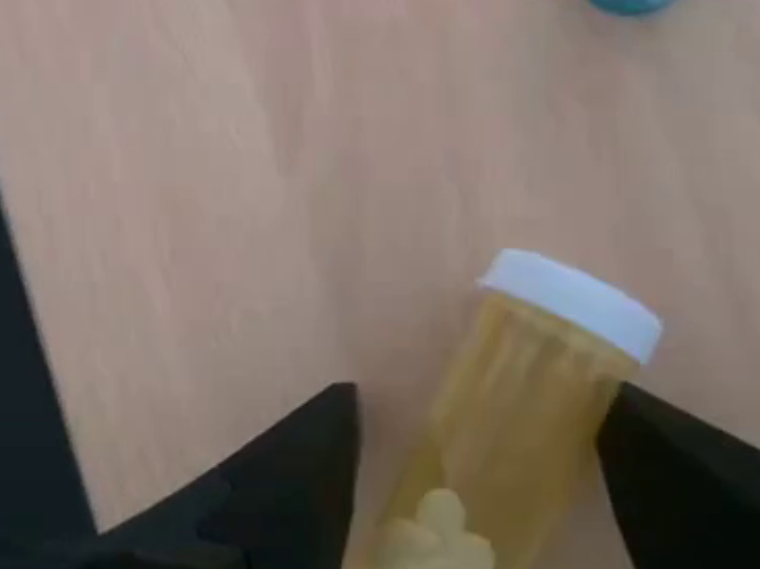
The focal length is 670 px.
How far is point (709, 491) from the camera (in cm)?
7.2
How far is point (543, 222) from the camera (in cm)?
11.5
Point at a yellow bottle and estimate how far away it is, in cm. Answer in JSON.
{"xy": [562, 340], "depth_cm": 9.6}
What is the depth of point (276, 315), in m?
0.112
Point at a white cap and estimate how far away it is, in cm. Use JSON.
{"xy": [524, 276], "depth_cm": 10.2}
